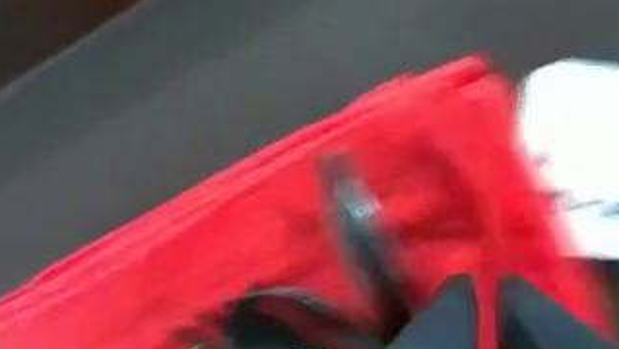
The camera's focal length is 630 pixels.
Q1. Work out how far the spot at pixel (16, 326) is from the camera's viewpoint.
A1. 6 inches

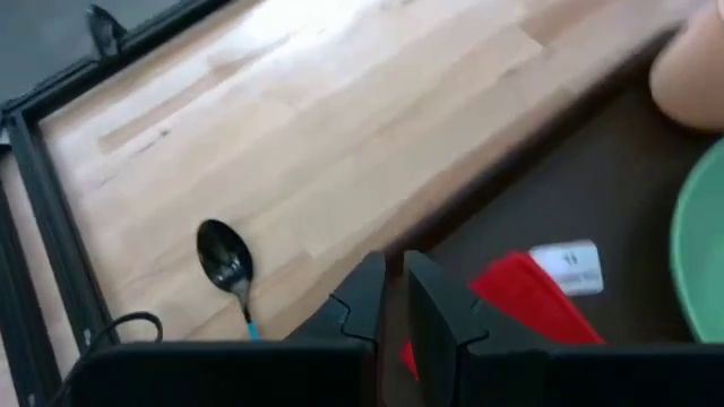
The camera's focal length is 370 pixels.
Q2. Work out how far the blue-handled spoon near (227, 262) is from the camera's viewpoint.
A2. 12 inches

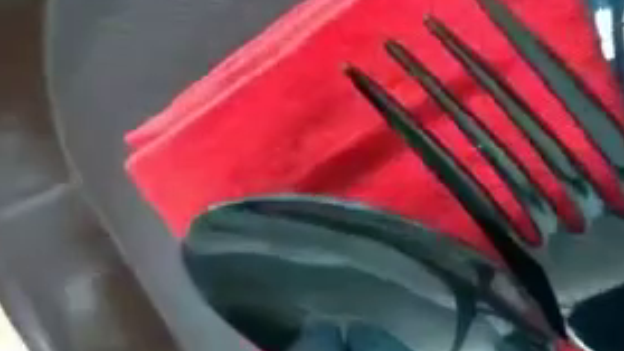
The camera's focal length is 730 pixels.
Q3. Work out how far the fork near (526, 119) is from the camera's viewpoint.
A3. 4 inches

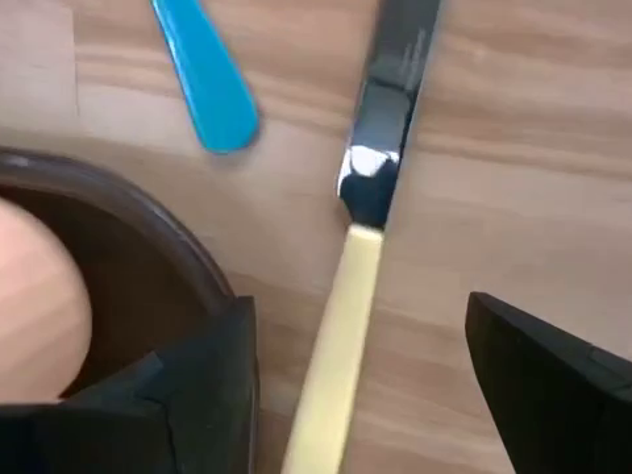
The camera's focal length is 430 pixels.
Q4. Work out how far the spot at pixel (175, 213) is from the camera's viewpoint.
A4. 6 inches

